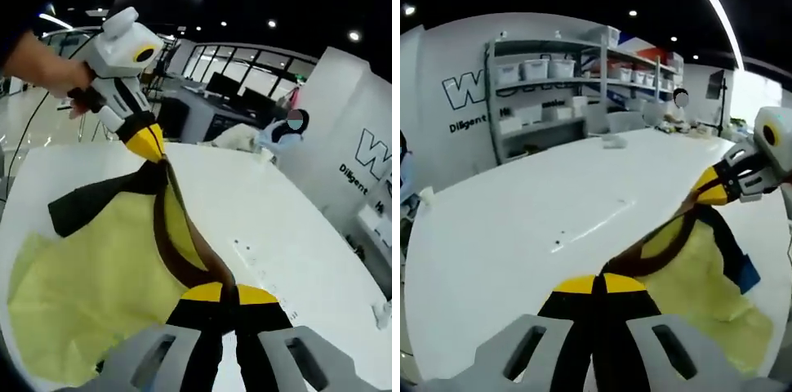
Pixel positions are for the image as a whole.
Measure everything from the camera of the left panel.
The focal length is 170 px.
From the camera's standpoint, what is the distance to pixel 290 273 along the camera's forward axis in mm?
357

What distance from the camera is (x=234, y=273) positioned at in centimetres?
32.0

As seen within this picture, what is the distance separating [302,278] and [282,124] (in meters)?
1.88

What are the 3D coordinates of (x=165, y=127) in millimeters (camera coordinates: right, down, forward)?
(-503, -1050, 2517)

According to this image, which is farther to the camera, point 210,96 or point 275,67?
point 275,67

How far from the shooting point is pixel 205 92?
226.5cm

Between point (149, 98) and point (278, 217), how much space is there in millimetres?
4213

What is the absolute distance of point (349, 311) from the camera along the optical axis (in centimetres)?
27.6

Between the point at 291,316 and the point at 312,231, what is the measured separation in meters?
0.39

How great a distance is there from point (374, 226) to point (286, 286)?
169.7 centimetres

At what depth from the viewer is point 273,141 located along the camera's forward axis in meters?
1.72

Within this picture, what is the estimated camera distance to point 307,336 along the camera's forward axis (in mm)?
39

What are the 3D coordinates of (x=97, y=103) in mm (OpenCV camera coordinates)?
(-108, -96, 141)

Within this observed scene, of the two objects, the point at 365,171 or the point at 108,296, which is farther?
the point at 365,171

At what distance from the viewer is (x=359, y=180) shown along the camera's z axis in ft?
4.90

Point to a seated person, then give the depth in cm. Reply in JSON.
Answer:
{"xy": [283, 130], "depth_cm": 167.9}

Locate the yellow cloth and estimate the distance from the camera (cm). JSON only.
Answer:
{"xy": [98, 282], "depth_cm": 20.6}

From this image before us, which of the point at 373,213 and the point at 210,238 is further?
the point at 373,213

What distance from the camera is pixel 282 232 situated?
469 millimetres
